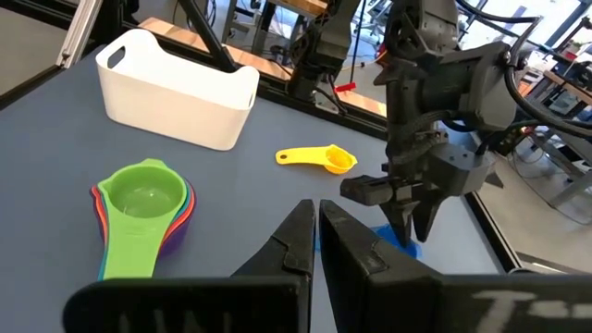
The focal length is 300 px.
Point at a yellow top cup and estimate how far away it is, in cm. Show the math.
Location: (329, 156)
Endpoints: (281, 149), (356, 163)
Apparent size = √((356 − 281)² + (163 − 149)²) = 76 px
Physical size ≈ 12.2 cm
Depth = focal length × physical size / apparent size = 300 × 12.2 / 76 = 48.2 cm
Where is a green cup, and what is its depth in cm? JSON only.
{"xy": [144, 190], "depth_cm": 29.1}
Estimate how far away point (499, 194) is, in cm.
256.9
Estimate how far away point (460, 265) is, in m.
0.433
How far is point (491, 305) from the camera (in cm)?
3.6
